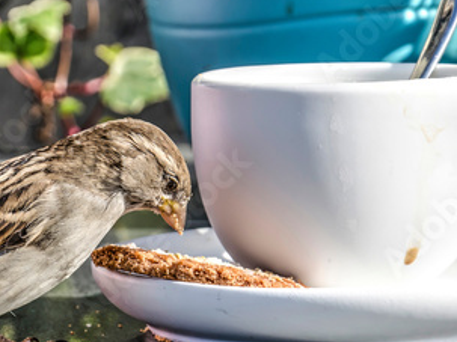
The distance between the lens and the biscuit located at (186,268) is 18.4 inches.
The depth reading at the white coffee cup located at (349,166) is 18.4 inches.
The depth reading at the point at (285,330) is 17.9 inches.
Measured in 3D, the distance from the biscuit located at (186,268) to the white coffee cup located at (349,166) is 2.2 inches.
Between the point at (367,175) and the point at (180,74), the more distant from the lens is the point at (180,74).
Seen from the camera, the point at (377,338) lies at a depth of 18.1 inches.
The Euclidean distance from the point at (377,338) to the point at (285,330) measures 1.1 inches.
